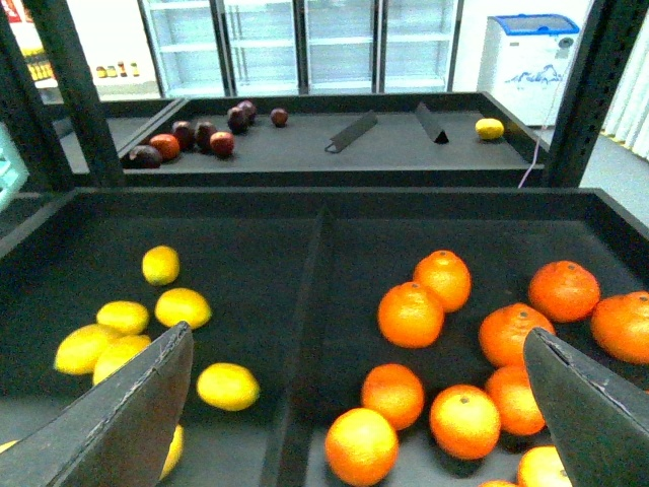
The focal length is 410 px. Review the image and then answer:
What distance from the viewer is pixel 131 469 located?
0.074 meters

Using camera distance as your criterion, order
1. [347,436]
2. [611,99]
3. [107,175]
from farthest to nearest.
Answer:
1. [107,175]
2. [611,99]
3. [347,436]

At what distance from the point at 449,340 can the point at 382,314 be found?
0.383 feet

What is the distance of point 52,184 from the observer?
0.943 metres

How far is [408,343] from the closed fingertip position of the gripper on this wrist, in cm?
50.3

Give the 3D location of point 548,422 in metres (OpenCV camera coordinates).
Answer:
(0.051, 0.040, 0.091)

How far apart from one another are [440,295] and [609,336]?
0.748 feet

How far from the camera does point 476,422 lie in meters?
0.434

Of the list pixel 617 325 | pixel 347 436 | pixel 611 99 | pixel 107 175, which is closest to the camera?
pixel 347 436

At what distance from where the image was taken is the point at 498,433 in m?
0.443

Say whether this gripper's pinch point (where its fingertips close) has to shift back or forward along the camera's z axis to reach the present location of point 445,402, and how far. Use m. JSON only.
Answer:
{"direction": "forward", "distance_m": 0.357}

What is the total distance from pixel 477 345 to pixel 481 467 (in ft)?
0.618

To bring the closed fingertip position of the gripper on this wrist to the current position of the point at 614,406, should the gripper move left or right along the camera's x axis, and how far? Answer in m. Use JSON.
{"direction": "right", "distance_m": 0.044}

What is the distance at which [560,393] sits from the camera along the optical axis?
8.6cm

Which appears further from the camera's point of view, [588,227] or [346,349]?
[588,227]

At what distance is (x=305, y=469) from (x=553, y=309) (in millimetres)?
425

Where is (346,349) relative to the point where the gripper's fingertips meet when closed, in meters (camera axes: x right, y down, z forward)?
(0.025, 0.131, 0.511)

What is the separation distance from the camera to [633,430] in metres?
0.069

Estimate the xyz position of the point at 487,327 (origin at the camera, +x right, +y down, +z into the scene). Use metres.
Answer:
(0.226, 0.110, 0.561)

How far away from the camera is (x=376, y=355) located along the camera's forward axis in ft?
1.966

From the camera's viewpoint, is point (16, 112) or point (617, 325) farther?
point (16, 112)

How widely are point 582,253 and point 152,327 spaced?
79.8cm

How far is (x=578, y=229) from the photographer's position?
83.8 centimetres

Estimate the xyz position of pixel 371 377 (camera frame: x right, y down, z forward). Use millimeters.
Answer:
(58, 162, 503)

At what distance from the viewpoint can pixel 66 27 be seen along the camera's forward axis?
808 millimetres

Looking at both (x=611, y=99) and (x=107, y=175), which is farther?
(x=107, y=175)

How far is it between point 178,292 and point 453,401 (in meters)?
0.444
